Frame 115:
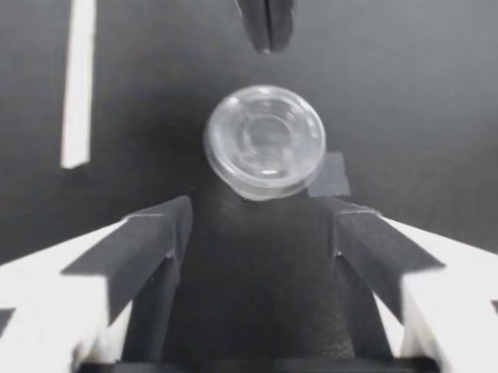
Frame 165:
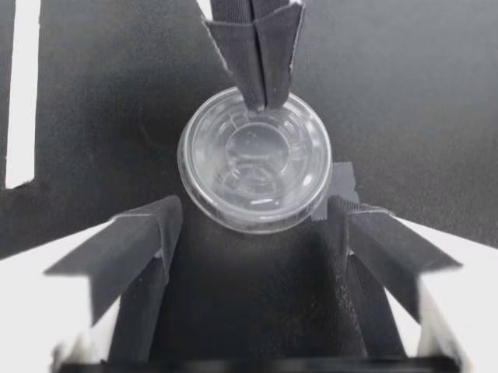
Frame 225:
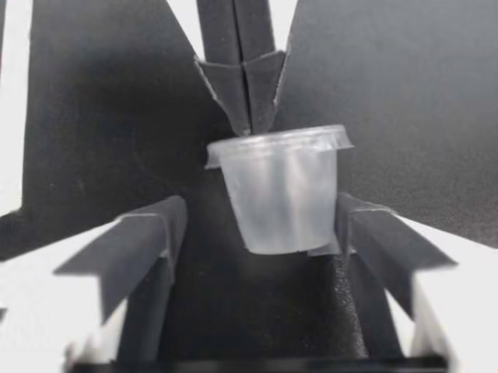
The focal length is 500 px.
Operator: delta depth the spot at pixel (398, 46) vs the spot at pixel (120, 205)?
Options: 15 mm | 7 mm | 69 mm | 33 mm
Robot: 33 mm
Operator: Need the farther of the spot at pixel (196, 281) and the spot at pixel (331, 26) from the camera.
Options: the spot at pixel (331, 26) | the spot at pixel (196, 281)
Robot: the spot at pixel (331, 26)
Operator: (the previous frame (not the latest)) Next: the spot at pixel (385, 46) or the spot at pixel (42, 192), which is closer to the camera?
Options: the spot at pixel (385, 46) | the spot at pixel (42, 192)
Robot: the spot at pixel (42, 192)
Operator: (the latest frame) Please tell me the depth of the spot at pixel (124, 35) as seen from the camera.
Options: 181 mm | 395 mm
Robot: 181 mm
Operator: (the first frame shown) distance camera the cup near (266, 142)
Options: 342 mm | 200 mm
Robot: 200 mm
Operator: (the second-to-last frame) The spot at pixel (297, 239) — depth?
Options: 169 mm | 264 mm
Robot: 169 mm
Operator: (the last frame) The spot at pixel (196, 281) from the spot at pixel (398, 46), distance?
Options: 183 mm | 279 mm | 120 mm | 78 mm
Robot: 120 mm
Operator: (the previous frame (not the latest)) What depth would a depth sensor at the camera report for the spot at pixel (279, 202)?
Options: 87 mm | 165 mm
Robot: 165 mm
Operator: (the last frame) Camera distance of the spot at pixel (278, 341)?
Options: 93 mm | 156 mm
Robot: 156 mm
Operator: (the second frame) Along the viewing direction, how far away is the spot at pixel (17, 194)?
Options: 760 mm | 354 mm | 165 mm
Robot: 165 mm
